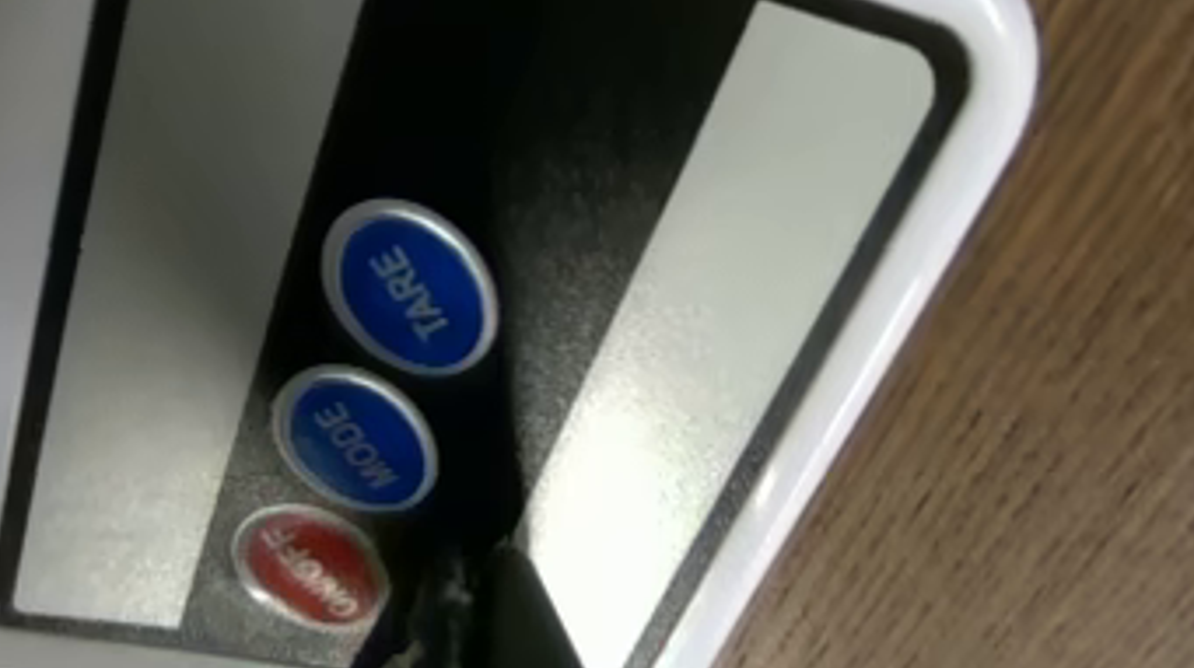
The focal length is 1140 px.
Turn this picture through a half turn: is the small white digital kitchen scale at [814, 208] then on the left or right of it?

left

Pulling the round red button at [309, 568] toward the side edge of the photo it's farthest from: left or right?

right

